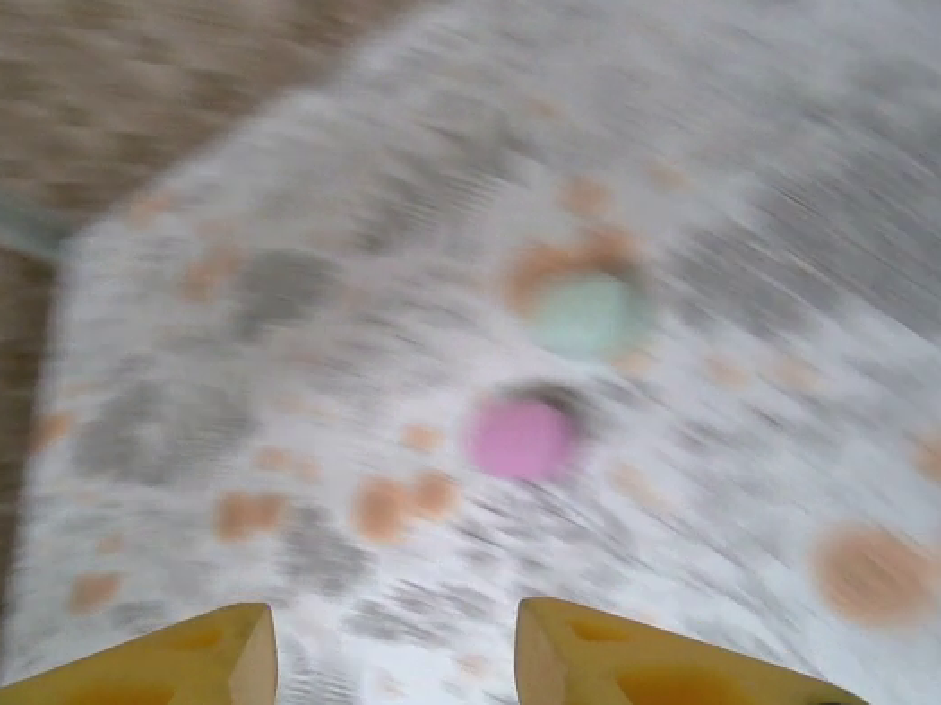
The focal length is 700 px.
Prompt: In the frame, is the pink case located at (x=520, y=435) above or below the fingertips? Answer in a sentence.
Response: In the frame, the pink case located at (x=520, y=435) is above the fingertips.

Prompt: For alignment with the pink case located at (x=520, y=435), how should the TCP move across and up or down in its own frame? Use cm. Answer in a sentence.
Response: The gripper should go 7.1 centimeters to the right and 11.7 centimeters down.

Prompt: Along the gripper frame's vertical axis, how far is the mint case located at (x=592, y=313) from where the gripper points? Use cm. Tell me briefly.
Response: The gripper should go 5.7 centimeters down.

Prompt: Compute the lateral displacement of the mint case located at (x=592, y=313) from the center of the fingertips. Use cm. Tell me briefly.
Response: I'd say 10.7 centimeters to the right.

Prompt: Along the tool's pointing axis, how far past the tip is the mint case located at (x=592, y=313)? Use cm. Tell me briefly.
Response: Something like 26.9 centimeters.

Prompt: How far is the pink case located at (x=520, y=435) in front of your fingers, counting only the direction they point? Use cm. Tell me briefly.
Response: About 24.8 centimeters along the axis.

